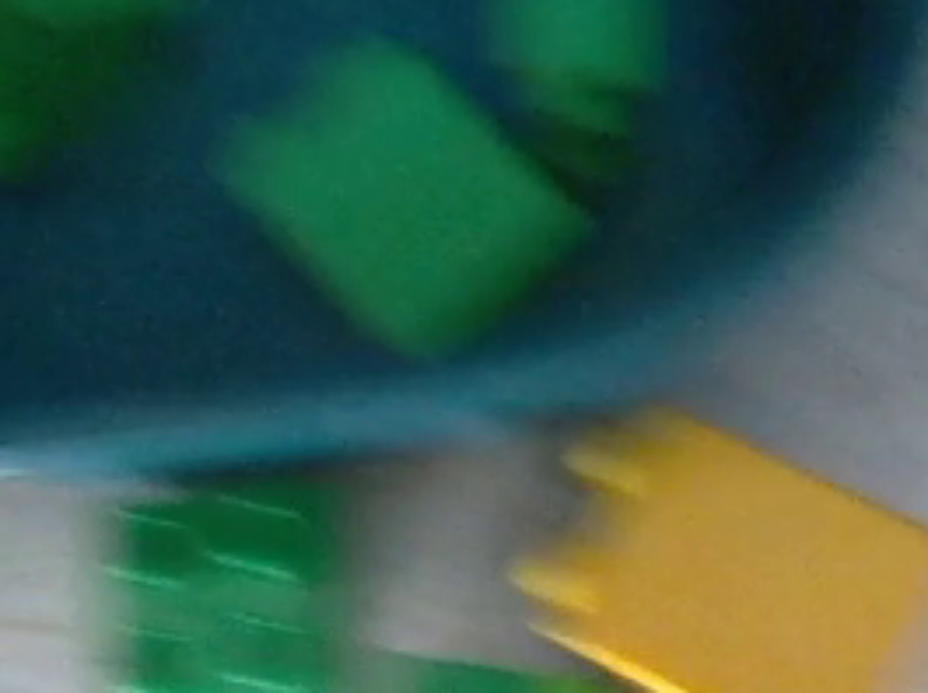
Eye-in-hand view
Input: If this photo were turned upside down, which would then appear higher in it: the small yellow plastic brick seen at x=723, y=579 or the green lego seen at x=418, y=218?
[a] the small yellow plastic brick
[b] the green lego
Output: [a] the small yellow plastic brick
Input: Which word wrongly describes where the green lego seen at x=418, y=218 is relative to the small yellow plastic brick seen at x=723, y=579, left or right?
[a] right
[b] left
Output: [a] right
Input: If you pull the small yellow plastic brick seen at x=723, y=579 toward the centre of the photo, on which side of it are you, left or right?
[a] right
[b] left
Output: [b] left
